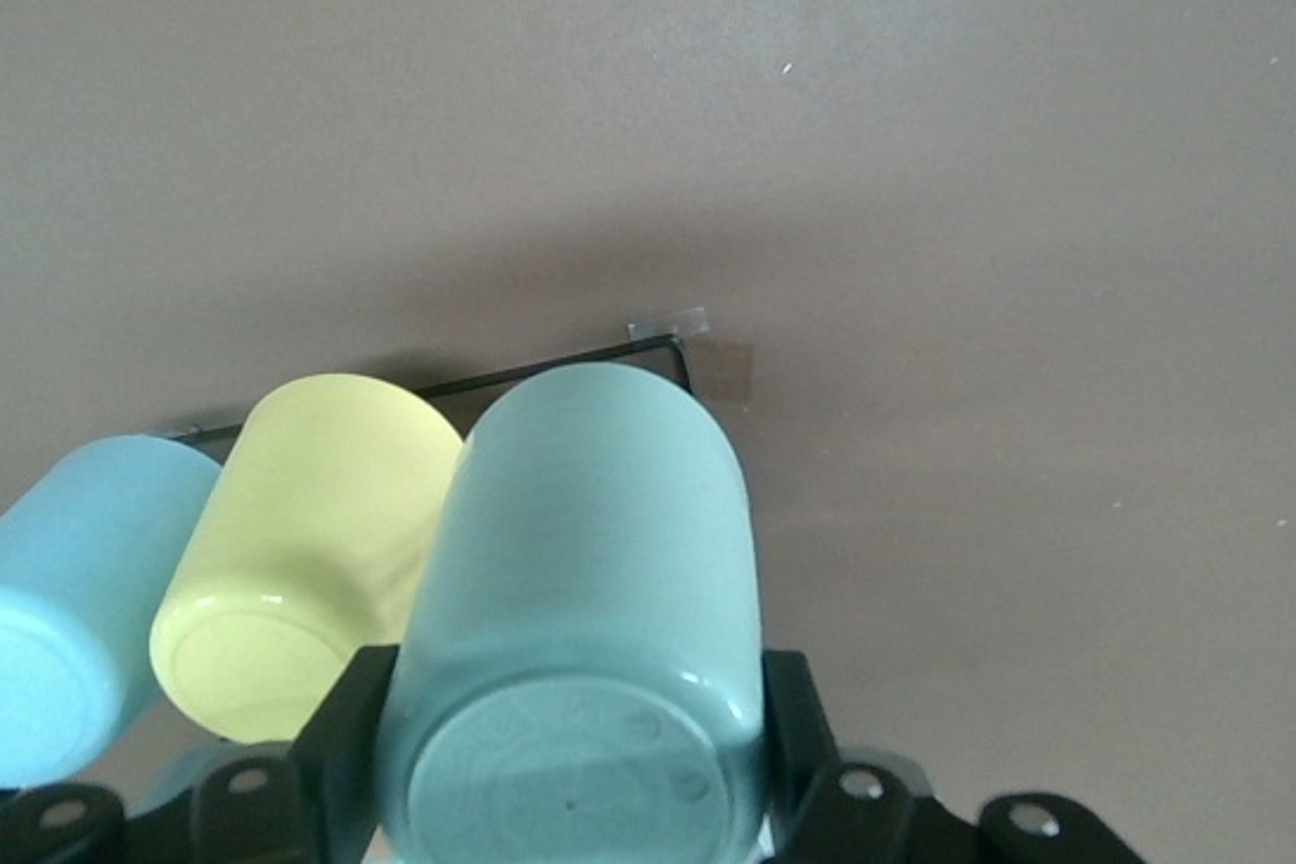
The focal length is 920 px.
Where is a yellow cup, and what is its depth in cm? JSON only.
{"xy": [302, 564], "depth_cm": 21.5}
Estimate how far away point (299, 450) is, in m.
0.243
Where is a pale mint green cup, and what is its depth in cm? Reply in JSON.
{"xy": [572, 734], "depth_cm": 12.2}
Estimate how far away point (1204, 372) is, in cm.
35.3
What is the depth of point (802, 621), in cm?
38.3
